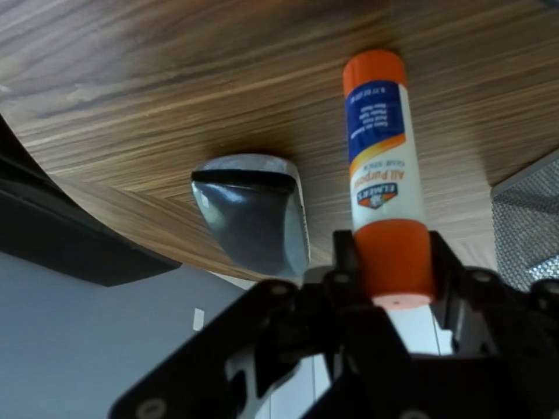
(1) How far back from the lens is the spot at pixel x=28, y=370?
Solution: 70.1 inches
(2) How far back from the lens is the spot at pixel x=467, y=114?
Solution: 8.5 inches
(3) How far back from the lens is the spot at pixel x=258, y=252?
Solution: 12.7 inches
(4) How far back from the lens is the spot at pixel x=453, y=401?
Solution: 3.2 inches
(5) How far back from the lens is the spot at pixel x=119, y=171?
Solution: 11.0 inches
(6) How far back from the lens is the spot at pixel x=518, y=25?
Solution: 6.5 inches
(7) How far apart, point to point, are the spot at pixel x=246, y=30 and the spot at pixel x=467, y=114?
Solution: 4.8 inches
